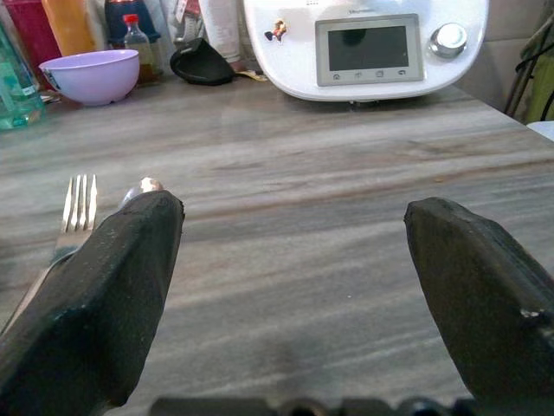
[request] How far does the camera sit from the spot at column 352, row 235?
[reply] Approximately 22.4 cm
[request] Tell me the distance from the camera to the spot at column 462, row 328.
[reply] Approximately 7.4 cm
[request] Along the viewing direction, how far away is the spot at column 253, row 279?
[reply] Approximately 19.7 cm
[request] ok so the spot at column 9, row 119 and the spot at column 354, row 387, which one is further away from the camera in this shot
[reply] The spot at column 9, row 119
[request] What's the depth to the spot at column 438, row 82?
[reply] Approximately 39.7 cm
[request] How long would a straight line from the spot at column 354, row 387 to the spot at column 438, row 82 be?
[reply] Approximately 36.4 cm
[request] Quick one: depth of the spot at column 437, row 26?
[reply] Approximately 39.9 cm
